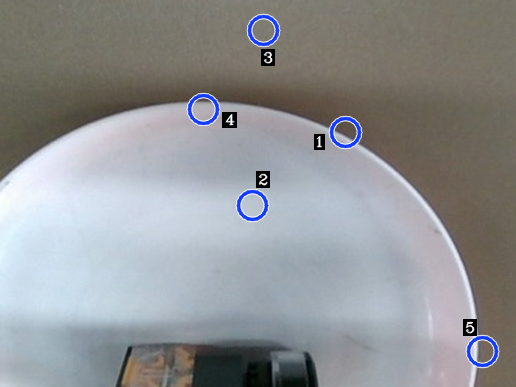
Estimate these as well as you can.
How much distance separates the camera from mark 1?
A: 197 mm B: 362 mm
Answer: A
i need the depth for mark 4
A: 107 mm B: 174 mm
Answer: B
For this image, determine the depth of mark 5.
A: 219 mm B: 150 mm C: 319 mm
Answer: A
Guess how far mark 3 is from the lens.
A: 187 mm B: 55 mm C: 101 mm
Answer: A
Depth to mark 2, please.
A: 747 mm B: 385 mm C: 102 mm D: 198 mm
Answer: D
